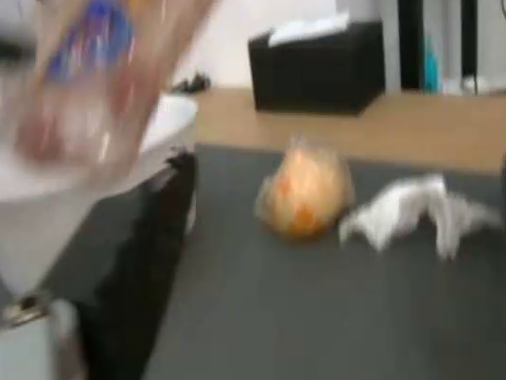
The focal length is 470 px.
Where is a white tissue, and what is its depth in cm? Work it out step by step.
Pixel: (295, 31)
Endpoints: (269, 36), (349, 20)
Size in the image = sqrt((349 - 269)**2 + (36 - 20)**2) = 82 px
Physical size ~ 13.4 cm
Distance = focal length * physical size / size in the image = 470 * 13.4 / 82 = 76.8 cm
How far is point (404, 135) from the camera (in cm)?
64.6
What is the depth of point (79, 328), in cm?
8.3
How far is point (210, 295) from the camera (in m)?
0.399
